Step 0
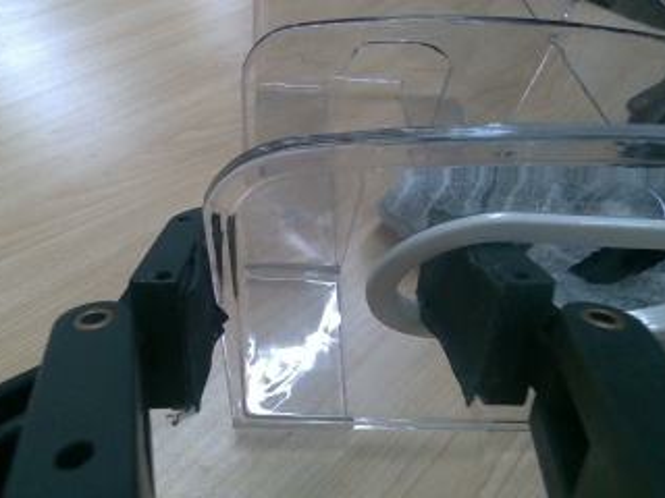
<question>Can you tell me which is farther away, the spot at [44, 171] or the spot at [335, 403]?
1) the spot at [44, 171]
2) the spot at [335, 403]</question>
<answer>1</answer>
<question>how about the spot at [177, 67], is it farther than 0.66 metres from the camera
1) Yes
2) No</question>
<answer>2</answer>
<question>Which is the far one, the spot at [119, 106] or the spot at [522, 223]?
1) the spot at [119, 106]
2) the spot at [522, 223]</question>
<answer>1</answer>
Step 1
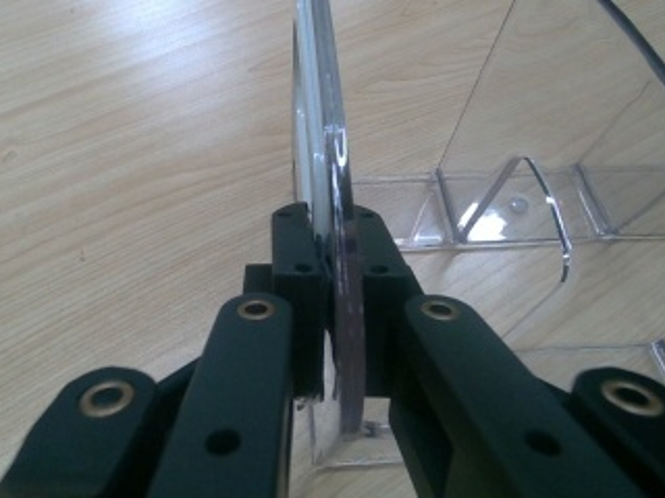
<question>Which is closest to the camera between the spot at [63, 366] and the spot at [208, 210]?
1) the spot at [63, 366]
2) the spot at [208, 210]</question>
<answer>1</answer>
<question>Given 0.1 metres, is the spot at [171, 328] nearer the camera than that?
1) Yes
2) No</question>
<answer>2</answer>
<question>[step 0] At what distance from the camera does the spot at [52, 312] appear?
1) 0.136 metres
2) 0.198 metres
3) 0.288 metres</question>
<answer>2</answer>
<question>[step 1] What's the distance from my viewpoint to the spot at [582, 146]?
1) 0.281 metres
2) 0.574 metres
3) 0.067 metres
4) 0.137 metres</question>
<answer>1</answer>
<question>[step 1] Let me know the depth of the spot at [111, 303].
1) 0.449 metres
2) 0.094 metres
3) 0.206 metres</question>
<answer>3</answer>
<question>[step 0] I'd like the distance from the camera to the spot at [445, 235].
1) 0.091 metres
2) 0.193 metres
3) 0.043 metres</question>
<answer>1</answer>
